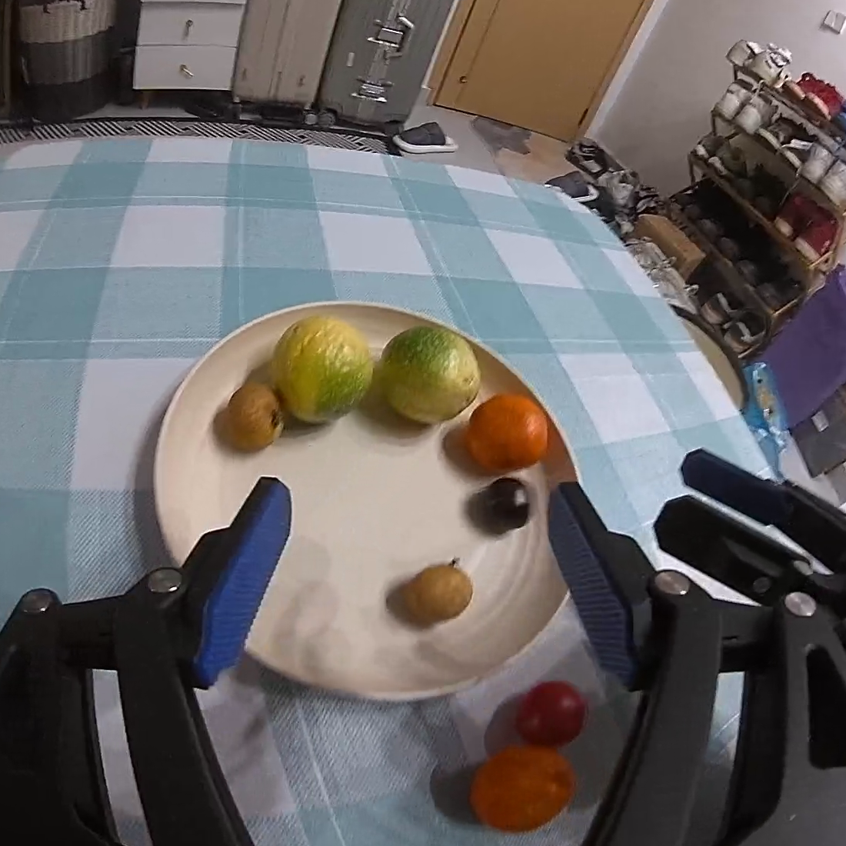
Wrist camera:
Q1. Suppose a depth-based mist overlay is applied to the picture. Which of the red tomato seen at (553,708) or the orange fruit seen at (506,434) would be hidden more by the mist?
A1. The orange fruit

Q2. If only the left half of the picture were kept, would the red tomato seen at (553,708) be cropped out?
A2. Yes

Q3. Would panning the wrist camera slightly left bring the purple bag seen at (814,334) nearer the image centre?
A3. No

